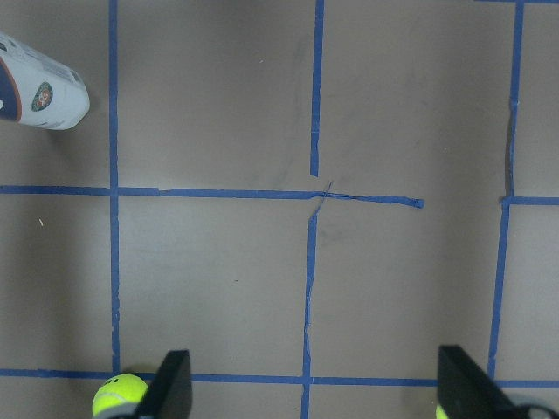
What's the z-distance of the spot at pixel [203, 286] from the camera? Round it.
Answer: 51 cm
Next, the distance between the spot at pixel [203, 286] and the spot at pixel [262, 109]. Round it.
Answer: 23 cm
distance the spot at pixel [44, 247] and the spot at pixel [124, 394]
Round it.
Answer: 21 cm
